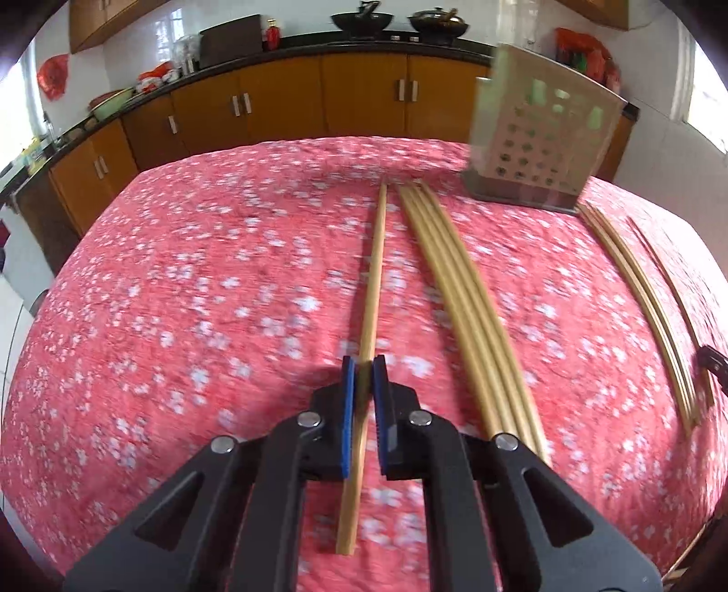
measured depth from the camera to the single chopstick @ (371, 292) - 15.6 centimetres
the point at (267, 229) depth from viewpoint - 20.1 centimetres
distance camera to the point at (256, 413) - 11.7 centimetres
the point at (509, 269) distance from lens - 17.4 centimetres
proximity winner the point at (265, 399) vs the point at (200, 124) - the point at (265, 399)
